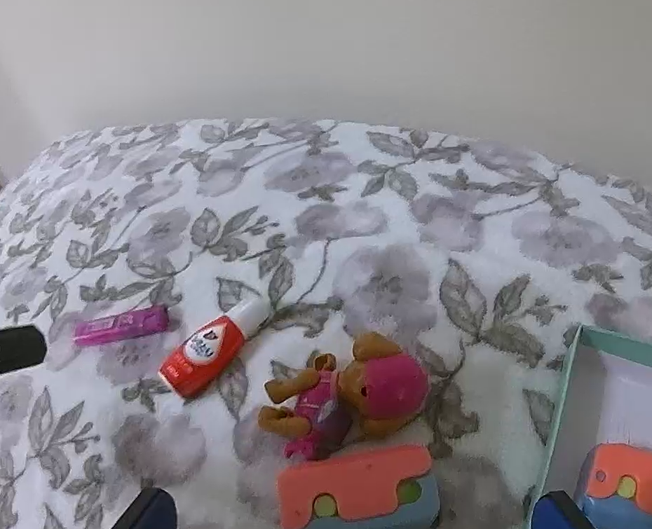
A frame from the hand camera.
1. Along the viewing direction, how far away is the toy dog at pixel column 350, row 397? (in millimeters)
193
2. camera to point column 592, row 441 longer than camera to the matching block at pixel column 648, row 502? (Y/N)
Y.
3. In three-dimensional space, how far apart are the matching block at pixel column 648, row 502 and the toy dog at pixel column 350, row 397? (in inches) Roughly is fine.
6
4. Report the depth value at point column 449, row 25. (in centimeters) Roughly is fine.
33
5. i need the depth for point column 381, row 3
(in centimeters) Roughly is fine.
35
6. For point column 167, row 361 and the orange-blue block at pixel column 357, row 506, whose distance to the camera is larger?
point column 167, row 361
